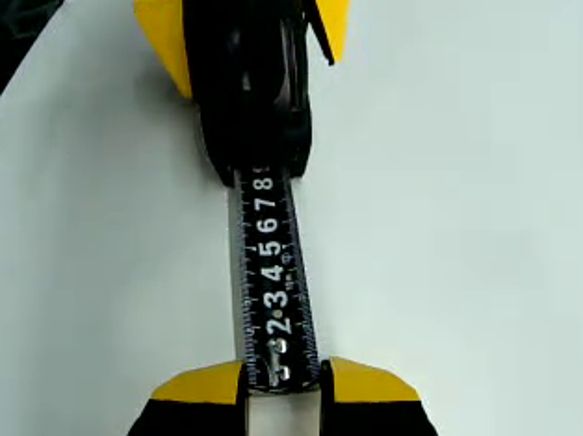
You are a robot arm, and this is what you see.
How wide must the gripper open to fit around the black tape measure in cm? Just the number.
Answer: 2.2
